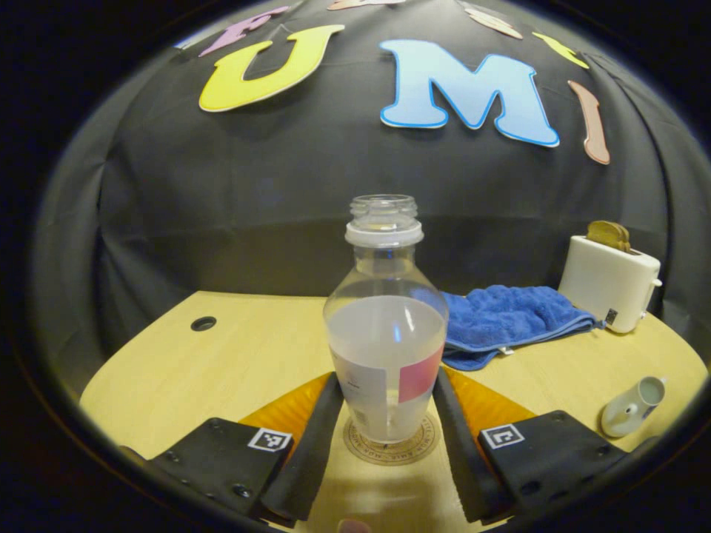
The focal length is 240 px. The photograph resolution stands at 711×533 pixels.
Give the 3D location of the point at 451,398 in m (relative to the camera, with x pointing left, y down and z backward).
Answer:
(-0.046, 0.075, -0.094)

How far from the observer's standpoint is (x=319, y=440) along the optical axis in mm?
74

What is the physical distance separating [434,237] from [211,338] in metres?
0.448

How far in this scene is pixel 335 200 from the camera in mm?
393

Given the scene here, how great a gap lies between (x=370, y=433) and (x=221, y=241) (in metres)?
0.453

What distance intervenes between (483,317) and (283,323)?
0.330m

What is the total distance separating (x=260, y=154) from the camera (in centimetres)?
36.6

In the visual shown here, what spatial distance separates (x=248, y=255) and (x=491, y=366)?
0.469 metres

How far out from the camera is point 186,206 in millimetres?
399

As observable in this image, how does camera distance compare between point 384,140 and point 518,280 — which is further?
point 518,280

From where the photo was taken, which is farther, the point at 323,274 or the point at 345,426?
the point at 323,274

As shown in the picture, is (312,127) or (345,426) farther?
(312,127)

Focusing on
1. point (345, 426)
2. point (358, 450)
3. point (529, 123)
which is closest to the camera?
point (358, 450)

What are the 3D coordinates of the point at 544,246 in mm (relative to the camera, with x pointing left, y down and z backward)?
(-413, -53, -398)

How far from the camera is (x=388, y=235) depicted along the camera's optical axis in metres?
0.086

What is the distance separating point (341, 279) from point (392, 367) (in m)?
0.364

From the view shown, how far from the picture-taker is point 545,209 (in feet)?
1.219

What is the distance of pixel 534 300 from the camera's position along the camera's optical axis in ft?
1.053

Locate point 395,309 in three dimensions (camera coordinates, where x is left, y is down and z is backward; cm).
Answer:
(-1.6, 2.0, -9.2)

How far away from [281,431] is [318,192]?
38.9 centimetres

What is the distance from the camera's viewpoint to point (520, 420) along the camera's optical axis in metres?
0.055

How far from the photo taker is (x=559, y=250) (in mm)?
397

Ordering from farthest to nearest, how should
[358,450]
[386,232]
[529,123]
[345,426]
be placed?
[529,123] > [345,426] > [358,450] > [386,232]
